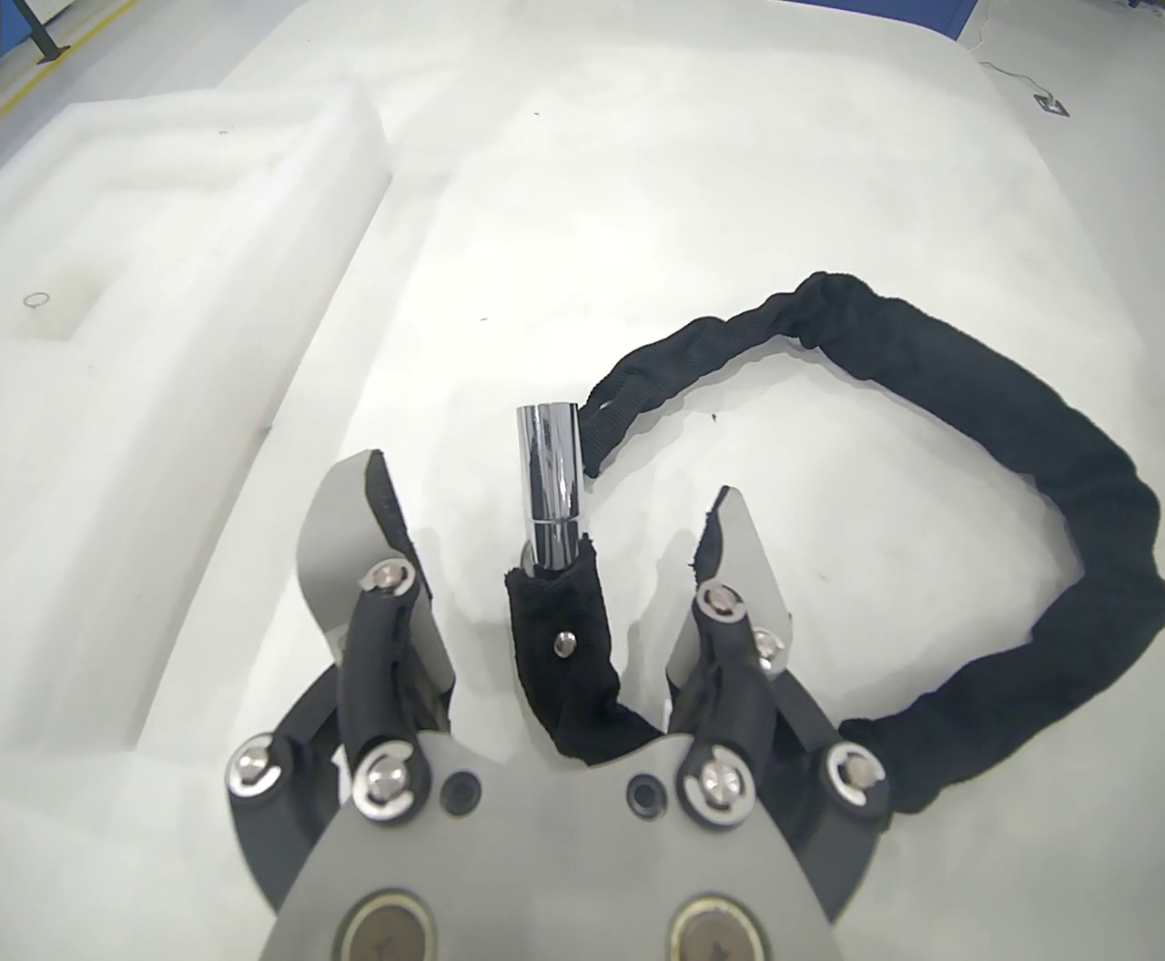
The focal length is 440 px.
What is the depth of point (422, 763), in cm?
6.0
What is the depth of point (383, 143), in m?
0.230
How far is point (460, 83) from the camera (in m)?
0.284
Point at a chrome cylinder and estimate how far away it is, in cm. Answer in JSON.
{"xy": [548, 429], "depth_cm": 12.2}
